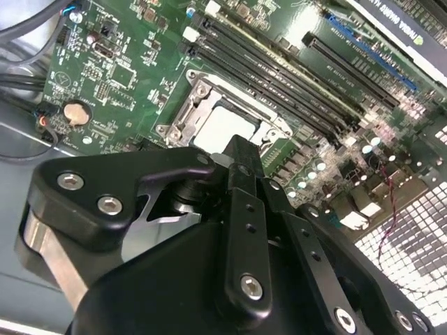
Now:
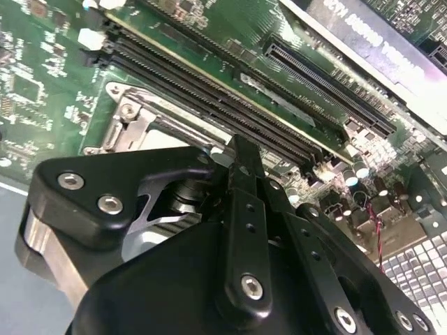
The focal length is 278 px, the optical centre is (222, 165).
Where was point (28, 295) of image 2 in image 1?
hidden
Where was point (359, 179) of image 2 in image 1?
[373, 147]
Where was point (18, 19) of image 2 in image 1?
[131, 22]
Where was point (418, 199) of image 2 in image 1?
[419, 164]
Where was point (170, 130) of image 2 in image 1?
[230, 108]
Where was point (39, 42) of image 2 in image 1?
[143, 39]
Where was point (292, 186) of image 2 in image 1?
[319, 157]
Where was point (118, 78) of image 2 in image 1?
[195, 66]
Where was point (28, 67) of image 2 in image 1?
[128, 58]
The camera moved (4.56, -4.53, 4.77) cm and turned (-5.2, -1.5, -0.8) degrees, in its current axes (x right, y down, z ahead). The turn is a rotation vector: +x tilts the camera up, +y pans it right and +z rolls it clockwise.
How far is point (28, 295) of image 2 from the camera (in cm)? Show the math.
Same point in image 1: hidden, so can't triangulate
Depth ≈ 17.7 cm
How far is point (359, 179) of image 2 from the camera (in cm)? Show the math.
Same point in image 1: (373, 147)
Lens distortion: small
With the camera's turn undone = (373, 147) rotated by (5.2, 1.5, 0.8) degrees = (385, 123)
Shift in y = 123 - 179 = -56 px
Pixels from centre = 123 - 165 = -42 px
Depth = (focal length · move down - pixels from centre · move ahead) / shift = (278 · (-4.53) - (-42) · 4.77) / (-56) = (-1259.34 - (-200.34)) / (-56) = -1059 / (-56) = 18.9 cm
